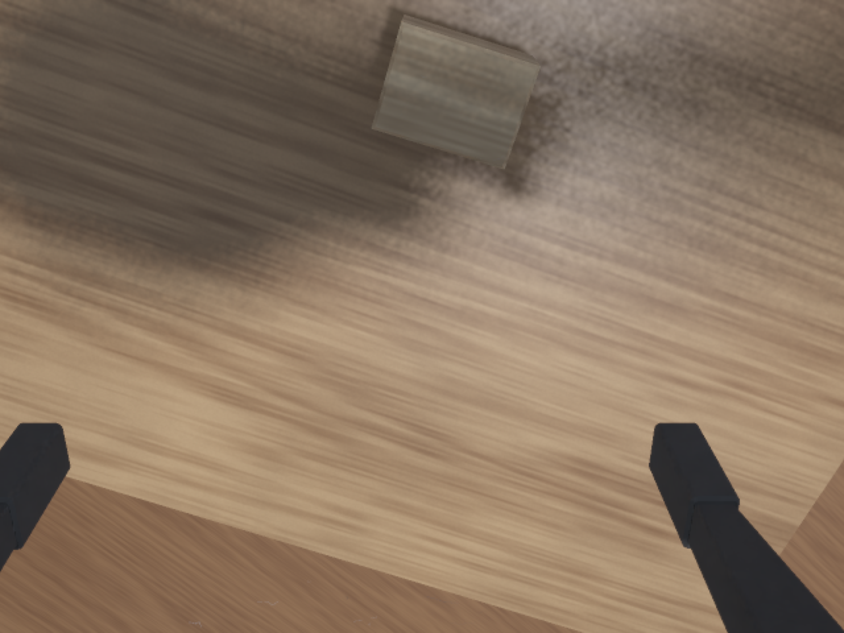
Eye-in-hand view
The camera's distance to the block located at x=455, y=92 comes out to 205 mm.
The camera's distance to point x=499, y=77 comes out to 204 mm.
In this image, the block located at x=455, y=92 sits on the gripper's right.
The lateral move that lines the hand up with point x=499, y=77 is 29 mm to the right.
